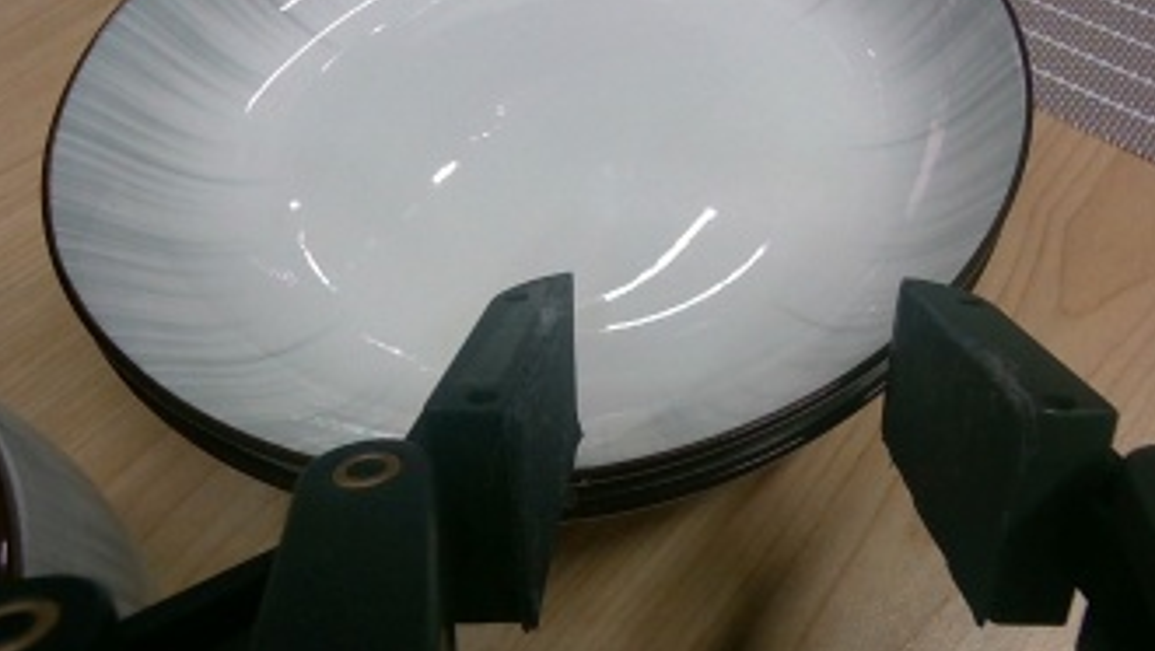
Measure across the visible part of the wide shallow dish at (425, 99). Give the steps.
Physical size ~ 15.8 cm
Opposite edges: (47, 204), (1002, 204)
Apparent size = 1002 - 47 = 955 px
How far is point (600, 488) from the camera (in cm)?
9.6
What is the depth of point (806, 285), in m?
0.14
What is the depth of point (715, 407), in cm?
12.3
